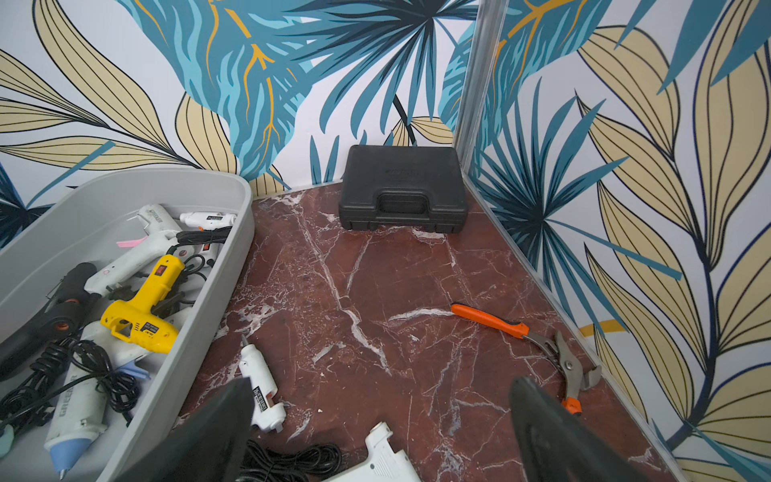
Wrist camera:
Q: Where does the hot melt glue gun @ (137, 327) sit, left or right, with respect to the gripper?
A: Left.
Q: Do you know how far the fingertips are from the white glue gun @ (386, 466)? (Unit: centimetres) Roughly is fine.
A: 27 cm.
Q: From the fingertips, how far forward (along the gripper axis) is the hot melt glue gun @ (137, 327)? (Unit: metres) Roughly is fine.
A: 0.20 m.
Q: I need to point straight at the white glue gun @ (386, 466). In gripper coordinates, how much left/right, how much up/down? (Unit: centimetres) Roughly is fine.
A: 1 cm to the right; 25 cm down.
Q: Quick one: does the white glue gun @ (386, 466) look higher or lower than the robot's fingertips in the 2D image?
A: Lower.
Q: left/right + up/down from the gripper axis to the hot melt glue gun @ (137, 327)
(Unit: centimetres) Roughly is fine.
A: 32 cm to the left; 17 cm down.
